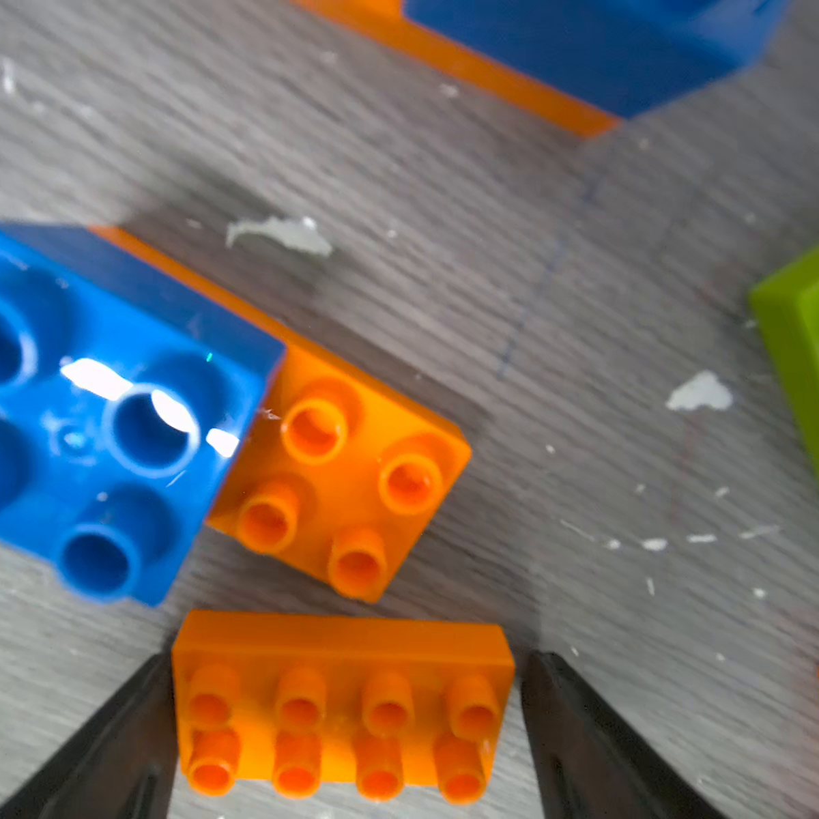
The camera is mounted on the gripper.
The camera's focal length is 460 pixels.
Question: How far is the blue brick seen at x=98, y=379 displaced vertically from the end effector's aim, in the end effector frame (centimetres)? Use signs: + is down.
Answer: -6.9

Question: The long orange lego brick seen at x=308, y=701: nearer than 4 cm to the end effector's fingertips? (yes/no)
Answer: yes

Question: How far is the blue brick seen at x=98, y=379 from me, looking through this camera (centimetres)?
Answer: 4.8

